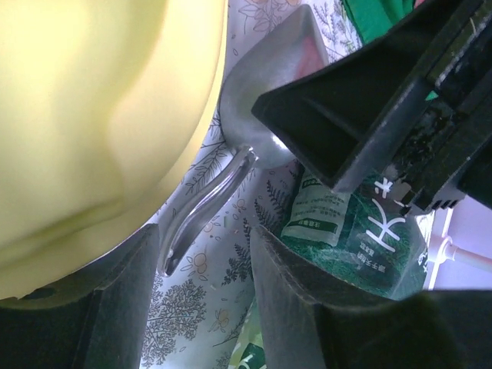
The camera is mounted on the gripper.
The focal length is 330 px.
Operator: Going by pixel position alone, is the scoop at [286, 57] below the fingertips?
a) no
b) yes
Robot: a
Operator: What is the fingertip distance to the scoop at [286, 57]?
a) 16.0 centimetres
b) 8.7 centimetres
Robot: a
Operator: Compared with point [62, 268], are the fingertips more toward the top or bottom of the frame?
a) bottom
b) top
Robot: b
